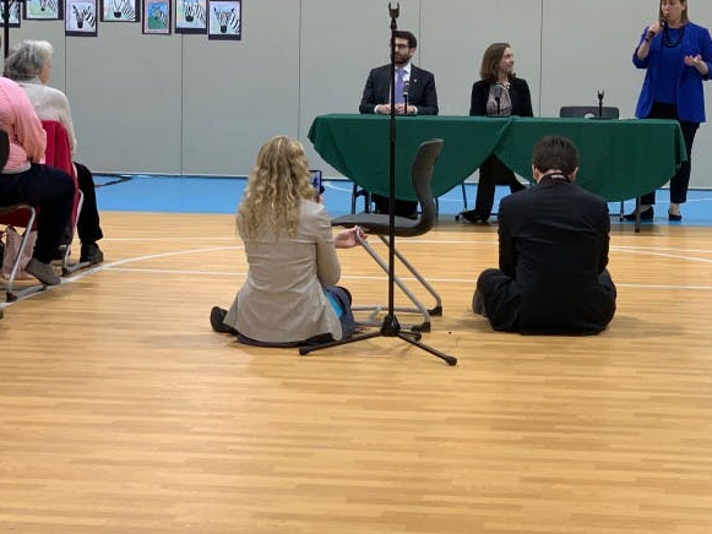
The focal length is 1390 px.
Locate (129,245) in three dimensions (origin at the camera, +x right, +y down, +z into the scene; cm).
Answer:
(-150, -15, 935)

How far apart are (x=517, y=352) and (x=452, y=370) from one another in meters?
0.50

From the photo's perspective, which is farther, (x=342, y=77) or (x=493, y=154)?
(x=342, y=77)

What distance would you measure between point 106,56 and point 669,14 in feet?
19.1

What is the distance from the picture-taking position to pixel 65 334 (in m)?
6.42

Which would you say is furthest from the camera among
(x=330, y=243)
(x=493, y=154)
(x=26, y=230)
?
(x=493, y=154)

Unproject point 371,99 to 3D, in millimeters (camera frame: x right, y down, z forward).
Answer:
(125, -1320, 10947)

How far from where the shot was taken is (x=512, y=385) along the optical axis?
5.45 metres

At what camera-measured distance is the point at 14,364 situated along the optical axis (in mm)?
5803

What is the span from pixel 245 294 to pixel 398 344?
0.72m

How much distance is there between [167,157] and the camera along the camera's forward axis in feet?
46.0

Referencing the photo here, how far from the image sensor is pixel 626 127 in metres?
9.89

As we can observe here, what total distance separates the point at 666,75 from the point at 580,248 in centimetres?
519

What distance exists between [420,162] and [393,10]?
1000mm

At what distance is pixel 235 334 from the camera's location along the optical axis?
254 inches

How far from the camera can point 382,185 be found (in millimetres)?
10190

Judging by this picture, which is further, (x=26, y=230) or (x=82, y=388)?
(x=26, y=230)

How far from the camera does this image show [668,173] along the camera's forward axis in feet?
32.6

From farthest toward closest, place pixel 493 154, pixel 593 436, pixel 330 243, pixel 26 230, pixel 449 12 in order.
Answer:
1. pixel 449 12
2. pixel 493 154
3. pixel 26 230
4. pixel 330 243
5. pixel 593 436

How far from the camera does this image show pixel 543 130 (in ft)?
32.8

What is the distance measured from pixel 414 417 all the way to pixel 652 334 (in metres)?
1.97

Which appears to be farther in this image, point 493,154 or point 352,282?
point 493,154

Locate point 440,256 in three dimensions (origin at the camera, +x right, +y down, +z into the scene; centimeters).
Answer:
(54, -7, 895)
